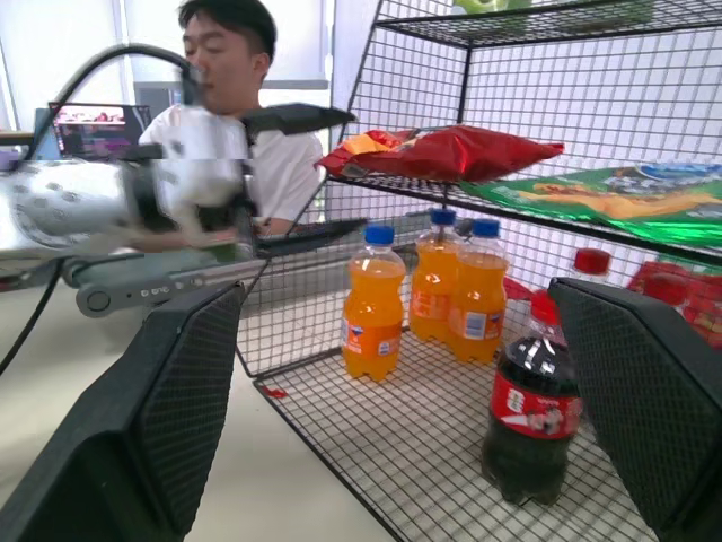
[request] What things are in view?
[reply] There are bottles of orange and dark soda, red and green snack bags, a black wire rack, a robot arm, a person and a screen.
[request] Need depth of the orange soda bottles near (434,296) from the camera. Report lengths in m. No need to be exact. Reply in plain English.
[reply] I'd estimate 0.52 meters.
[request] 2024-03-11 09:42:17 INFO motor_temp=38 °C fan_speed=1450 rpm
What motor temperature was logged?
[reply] The logged motor temperature was 38 °C.
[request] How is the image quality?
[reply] Brightly lit, with the robot arm blurred.
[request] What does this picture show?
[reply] A gripper's view of a wire shelf holding bottled drinks and snack bags, with a blurry robot arm and a person in a white shirt behind.
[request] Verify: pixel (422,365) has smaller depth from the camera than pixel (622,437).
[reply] no
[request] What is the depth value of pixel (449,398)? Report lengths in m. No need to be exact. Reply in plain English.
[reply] Approximately 0.44 meters.
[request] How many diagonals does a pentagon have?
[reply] A pentagon has five diagonals.
